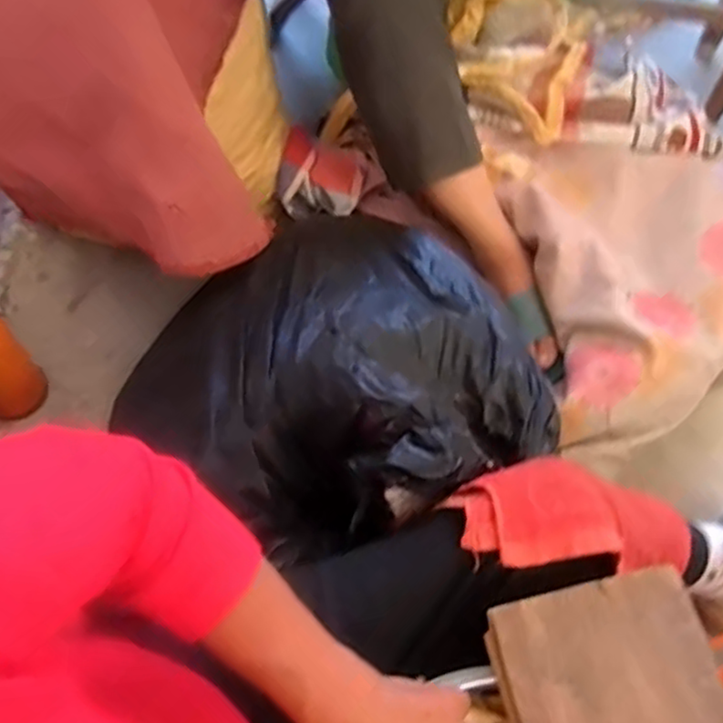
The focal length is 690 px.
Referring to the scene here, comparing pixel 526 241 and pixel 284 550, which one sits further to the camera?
pixel 526 241

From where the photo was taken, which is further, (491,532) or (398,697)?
(491,532)

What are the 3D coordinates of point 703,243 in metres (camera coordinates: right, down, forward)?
(0.439, -0.148, 0.910)

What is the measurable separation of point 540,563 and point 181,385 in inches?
16.14

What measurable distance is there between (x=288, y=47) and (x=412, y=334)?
0.86 meters

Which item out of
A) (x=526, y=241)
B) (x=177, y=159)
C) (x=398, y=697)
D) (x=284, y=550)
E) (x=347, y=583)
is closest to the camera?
(x=398, y=697)

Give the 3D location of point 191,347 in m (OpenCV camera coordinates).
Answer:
(-0.187, -0.013, 0.762)

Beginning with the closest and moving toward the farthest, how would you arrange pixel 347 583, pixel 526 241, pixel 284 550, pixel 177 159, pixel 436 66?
pixel 347 583 → pixel 284 550 → pixel 177 159 → pixel 436 66 → pixel 526 241

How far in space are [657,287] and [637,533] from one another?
0.43 m

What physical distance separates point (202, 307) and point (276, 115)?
0.31m

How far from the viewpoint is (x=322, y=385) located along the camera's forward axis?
619 mm

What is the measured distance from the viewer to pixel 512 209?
93.2 centimetres

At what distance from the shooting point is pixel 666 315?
86.6 centimetres

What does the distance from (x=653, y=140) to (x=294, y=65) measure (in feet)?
2.20

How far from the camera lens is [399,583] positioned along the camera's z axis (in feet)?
1.79

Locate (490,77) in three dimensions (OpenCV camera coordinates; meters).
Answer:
(0.173, -0.378, 0.966)

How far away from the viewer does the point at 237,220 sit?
29.18 inches

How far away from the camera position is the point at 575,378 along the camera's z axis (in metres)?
0.82

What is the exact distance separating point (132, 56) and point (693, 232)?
0.72m

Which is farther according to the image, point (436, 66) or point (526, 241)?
point (526, 241)

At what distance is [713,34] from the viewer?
1.28m

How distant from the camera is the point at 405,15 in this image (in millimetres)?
746

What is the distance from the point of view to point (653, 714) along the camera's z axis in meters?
0.48
